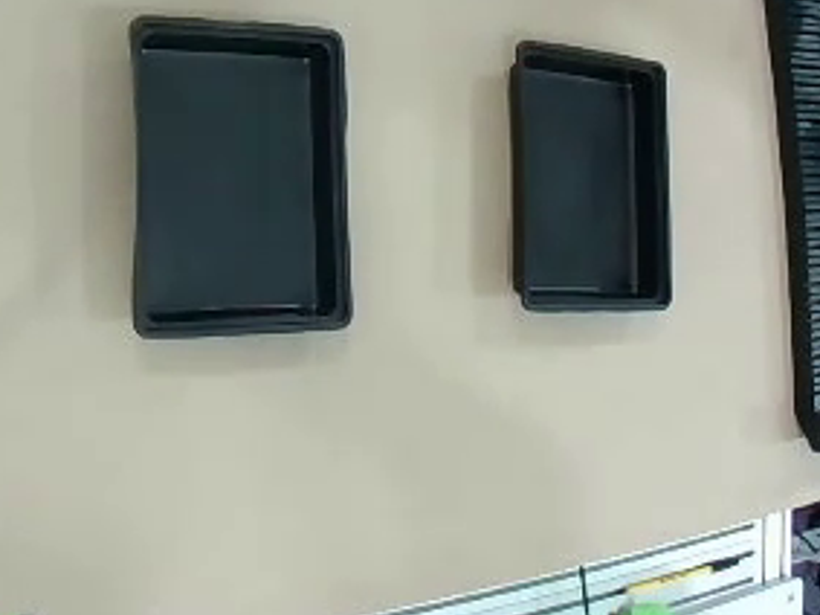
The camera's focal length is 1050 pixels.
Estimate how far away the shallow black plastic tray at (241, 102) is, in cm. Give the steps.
Real size: about 12.9 cm
Edges: (139, 177), (344, 175)
Size in the image = sqrt((344 - 139)^2 + (177 - 175)^2) = 205 px
Depth = focal length * real size / size in the image = 1050 * 12.9 / 205 = 66.1 cm
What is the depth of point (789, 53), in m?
0.83
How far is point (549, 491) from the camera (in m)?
0.75
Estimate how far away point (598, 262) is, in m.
0.77
